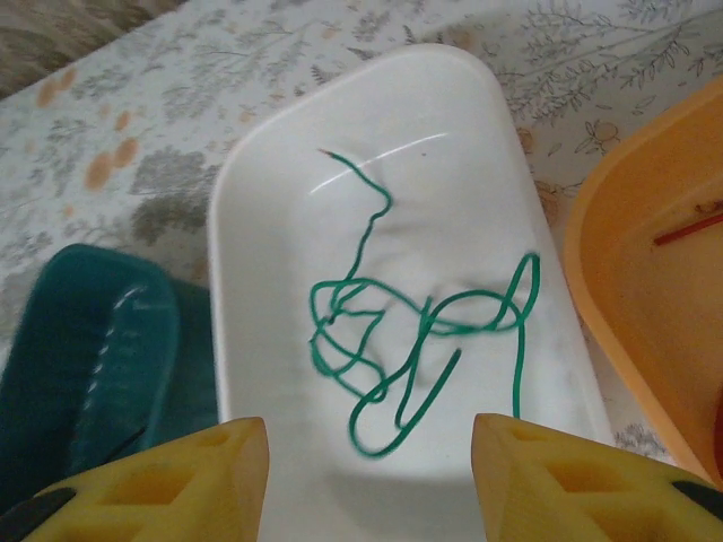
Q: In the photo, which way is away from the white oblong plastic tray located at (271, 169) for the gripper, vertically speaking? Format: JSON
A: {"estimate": "down"}
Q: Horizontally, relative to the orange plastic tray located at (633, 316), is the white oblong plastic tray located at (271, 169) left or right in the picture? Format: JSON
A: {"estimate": "left"}
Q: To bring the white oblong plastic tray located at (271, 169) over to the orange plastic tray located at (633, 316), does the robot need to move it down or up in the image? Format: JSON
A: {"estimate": "down"}
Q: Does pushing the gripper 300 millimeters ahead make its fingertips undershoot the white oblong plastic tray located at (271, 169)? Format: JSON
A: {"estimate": false}
